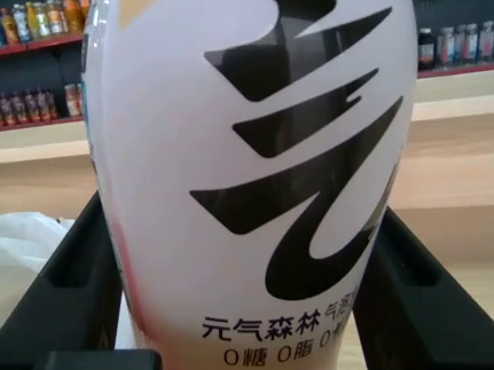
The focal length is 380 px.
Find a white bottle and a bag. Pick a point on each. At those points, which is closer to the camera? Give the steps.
White bottle: pixel (249, 115), depth ~ 5.5 cm
Bag: pixel (10, 241), depth ~ 42.5 cm
Depths: 5.5 < 42.5
Closer: white bottle
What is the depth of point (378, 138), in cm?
6.3
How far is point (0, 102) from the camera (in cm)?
195.4
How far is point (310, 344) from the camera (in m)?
0.080
